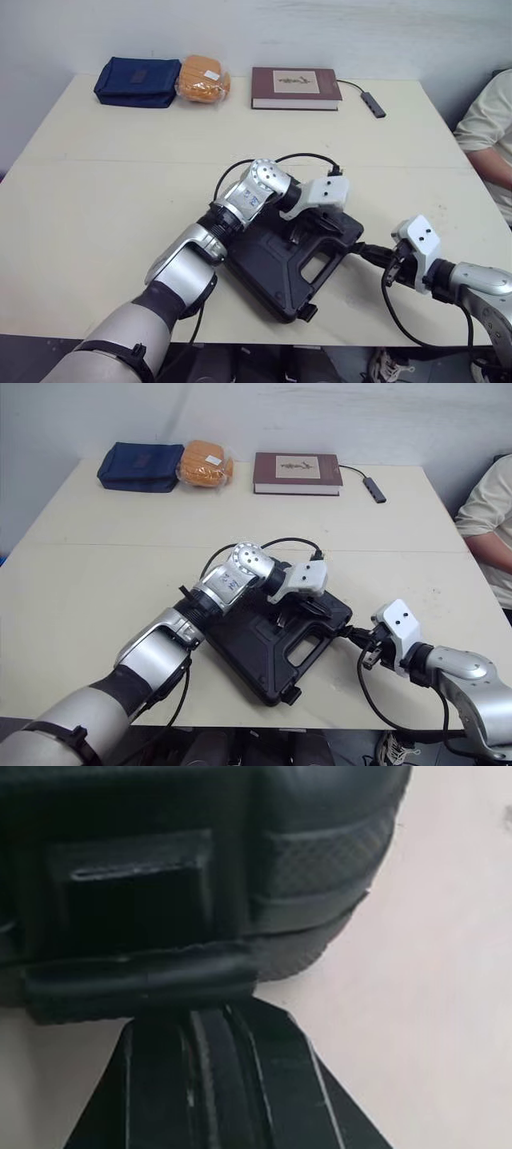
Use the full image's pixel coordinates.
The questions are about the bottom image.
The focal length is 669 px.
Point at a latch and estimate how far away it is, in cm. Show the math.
Position in the image: (136, 981)
Opposite edges: (22, 998), (256, 967)
Apparent size = √((256 - 22)² + (998 - 967)²) = 236 px
Real size ≈ 2.9 cm
Distance from the camera = focal length × real size / apparent size = 669 × 2.9 / 236 = 8.2 cm
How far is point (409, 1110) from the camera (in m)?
0.111
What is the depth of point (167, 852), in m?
0.074
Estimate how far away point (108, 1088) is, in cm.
7.0
